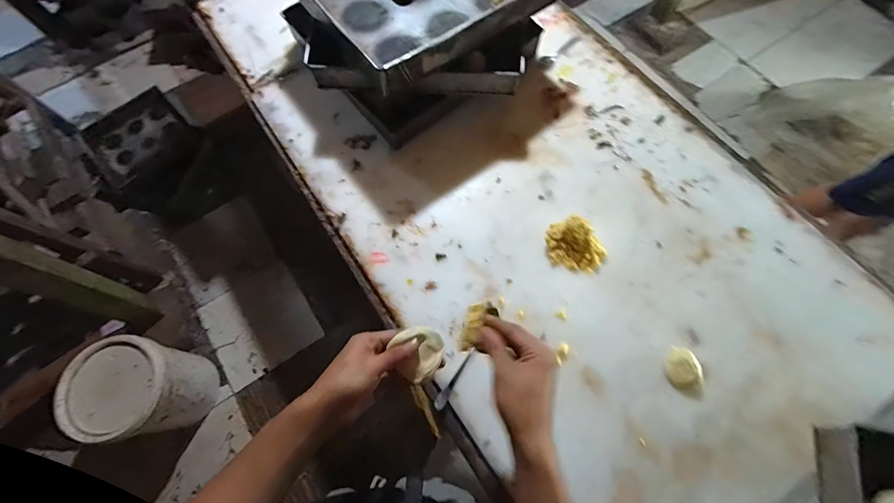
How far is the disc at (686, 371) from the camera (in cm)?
64.1
